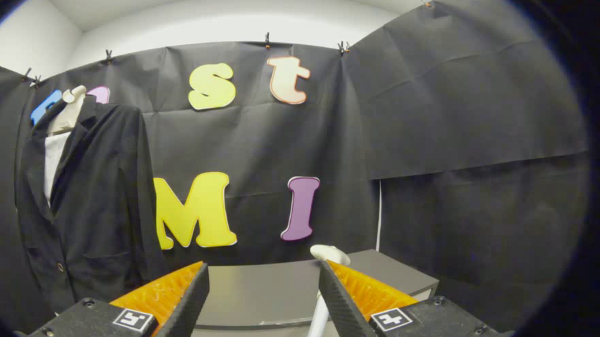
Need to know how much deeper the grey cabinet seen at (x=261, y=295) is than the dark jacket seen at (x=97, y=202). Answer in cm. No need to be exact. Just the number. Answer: 11
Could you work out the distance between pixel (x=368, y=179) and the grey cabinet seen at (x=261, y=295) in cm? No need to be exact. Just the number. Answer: 67
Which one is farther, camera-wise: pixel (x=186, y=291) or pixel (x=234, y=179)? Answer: pixel (x=234, y=179)
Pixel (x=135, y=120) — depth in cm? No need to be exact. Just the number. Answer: 39
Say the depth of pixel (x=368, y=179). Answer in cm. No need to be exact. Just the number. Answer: 89
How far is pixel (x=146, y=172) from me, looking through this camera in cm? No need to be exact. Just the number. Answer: 39
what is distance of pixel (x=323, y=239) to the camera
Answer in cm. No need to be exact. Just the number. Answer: 92
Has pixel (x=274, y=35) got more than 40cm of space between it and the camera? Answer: Yes.
